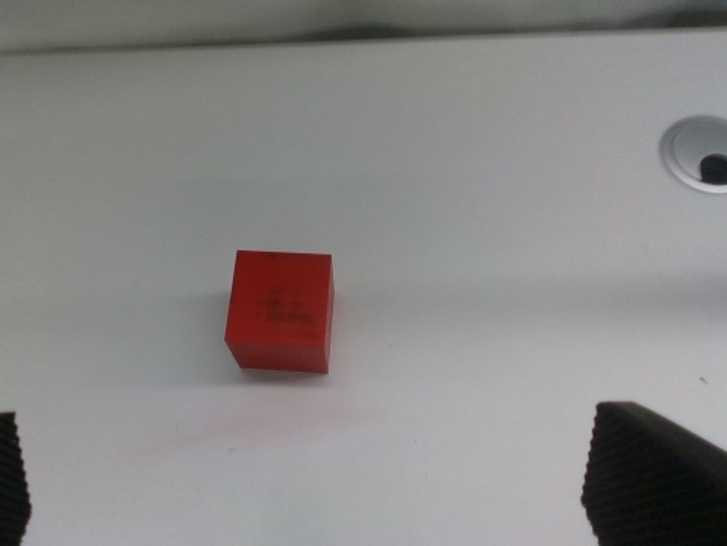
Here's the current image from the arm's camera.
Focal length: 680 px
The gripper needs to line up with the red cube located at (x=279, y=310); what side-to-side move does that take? Left by 1.0 cm
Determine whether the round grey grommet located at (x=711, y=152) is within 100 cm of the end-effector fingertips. Yep
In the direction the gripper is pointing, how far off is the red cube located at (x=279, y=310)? 22.0 cm
